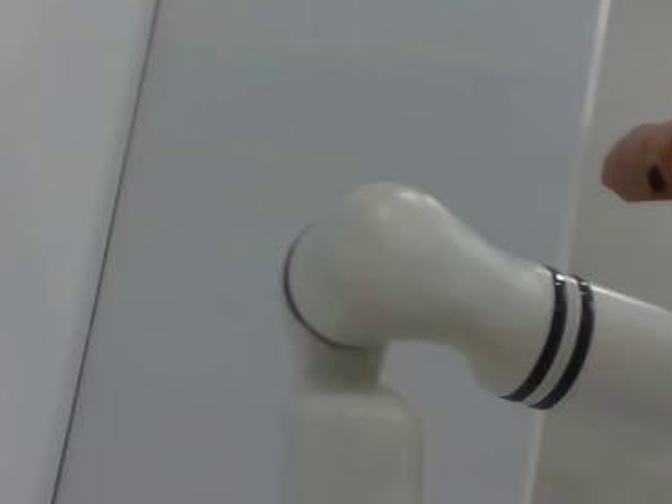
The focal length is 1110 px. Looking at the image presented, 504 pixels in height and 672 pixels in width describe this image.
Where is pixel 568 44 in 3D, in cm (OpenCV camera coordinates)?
(18.8, -16.8, 91.9)

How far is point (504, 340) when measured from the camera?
0.54 m

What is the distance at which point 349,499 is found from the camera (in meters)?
0.54

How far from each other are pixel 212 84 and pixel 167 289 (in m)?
0.19

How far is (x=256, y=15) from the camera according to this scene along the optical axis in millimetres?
978

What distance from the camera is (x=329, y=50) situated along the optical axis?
958 mm

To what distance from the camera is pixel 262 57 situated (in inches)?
38.18

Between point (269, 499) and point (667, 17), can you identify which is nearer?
point (269, 499)

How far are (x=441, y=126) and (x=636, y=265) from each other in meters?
0.99

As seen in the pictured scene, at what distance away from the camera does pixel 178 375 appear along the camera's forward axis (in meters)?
0.93

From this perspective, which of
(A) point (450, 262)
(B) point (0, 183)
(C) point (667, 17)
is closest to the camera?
(A) point (450, 262)

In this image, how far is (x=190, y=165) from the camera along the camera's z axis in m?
0.97

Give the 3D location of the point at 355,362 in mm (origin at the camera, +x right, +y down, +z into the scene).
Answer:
(10, 56, 561)

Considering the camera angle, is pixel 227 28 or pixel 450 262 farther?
pixel 227 28

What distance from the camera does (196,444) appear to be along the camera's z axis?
92.1cm

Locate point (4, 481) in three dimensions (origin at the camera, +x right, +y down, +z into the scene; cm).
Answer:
(-25.6, 17.7, 84.8)

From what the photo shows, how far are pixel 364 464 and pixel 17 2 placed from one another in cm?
43.8

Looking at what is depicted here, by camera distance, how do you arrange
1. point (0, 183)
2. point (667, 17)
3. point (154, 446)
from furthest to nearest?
point (667, 17), point (154, 446), point (0, 183)

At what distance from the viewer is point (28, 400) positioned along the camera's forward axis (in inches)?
34.19

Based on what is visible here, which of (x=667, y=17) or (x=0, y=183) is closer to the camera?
(x=0, y=183)

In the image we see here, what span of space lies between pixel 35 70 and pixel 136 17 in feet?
0.57

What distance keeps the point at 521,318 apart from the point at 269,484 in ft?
1.41

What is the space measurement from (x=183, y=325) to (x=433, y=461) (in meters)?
0.24
